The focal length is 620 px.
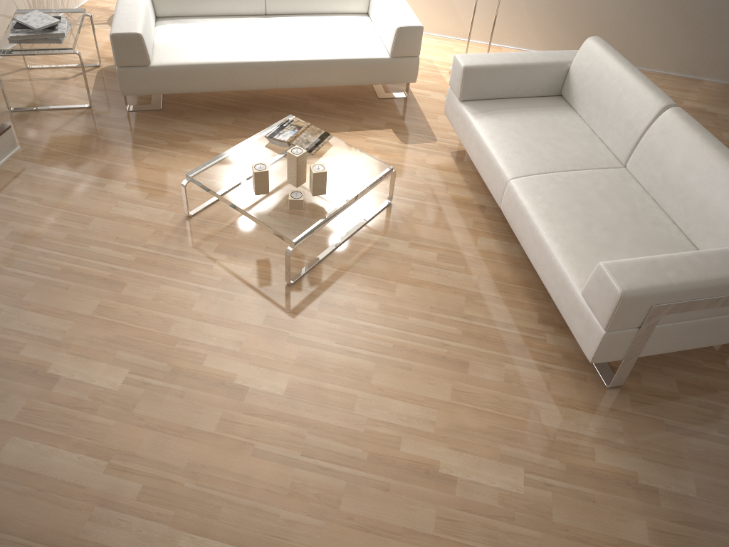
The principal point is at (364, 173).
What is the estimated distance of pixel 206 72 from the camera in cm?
358

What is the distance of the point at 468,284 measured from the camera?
2867 mm

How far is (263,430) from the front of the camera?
2.23 meters

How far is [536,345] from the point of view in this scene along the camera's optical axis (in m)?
2.62

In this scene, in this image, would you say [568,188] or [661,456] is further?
[568,188]

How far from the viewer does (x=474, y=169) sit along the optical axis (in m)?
3.58

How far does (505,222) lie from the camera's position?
3.23 metres

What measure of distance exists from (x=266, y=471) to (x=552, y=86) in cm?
246

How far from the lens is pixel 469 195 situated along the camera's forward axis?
3.38 meters

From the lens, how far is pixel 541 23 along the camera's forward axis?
4.72 m

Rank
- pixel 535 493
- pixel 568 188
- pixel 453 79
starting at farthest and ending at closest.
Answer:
1. pixel 453 79
2. pixel 568 188
3. pixel 535 493

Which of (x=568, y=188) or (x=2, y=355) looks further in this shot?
(x=568, y=188)

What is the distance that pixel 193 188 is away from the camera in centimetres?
326

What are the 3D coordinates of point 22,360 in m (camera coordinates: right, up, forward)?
(-1.31, -0.71, 2.39)

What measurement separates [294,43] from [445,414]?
2.34 m

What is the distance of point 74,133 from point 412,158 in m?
1.94

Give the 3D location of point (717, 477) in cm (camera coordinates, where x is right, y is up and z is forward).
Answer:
(126, -108, 222)

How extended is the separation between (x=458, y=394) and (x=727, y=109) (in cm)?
320

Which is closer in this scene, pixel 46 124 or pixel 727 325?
pixel 727 325

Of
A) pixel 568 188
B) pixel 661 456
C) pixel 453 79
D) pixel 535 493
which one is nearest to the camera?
pixel 535 493

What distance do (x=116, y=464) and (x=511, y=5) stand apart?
3.93 m

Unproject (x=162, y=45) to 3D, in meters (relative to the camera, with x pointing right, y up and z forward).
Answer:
(-1.18, 0.75, 3.65)

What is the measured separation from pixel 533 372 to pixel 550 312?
13.8 inches
